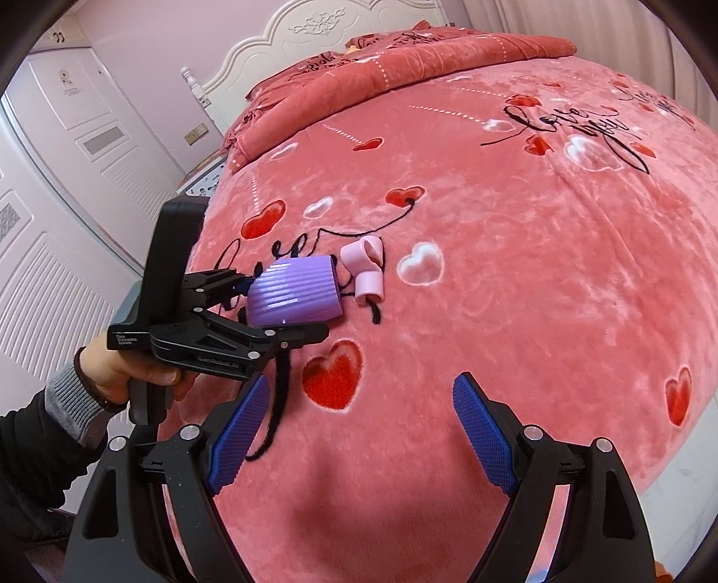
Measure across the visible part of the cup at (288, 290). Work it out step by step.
Actual span ≈ 7.7 cm
Edges: (247, 295), (338, 286)
Apparent span = √((338 − 247)² + (295 − 286)²) = 91 px
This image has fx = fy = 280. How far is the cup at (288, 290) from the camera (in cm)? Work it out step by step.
Depth = focal length × actual span ÷ apparent span = 280 × 7.7 ÷ 91 = 23.7 cm
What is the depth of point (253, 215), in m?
0.438
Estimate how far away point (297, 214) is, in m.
0.378
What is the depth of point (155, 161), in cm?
123.7
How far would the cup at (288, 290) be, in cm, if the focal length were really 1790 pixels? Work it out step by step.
Depth = focal length × actual span ÷ apparent span = 1790 × 7.7 ÷ 91 = 151.5 cm
